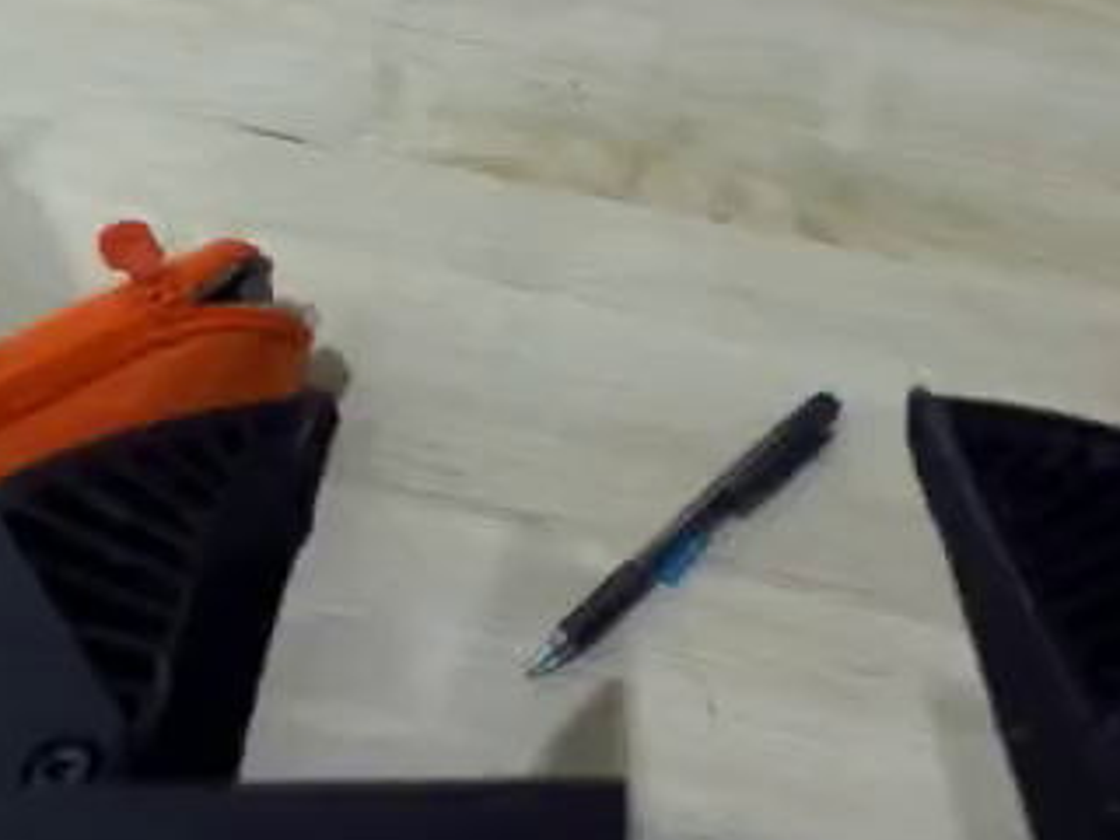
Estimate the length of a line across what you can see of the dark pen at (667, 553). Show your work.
Real span ~ 14.3 cm
Endpoints: (530, 674), (838, 404)
Apparent span = sqrt((838 - 530)**2 + (674 - 404)**2) = 410 px
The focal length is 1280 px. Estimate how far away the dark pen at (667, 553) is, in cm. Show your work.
Depth = focal length * real span / apparent span = 1280 * 14.3 / 410 = 44.6 cm
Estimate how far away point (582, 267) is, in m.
0.497
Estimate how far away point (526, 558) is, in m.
0.448
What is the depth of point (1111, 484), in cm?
14.8
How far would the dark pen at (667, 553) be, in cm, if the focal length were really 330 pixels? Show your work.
Depth = focal length * real span / apparent span = 330 * 14.3 / 410 = 11.5 cm
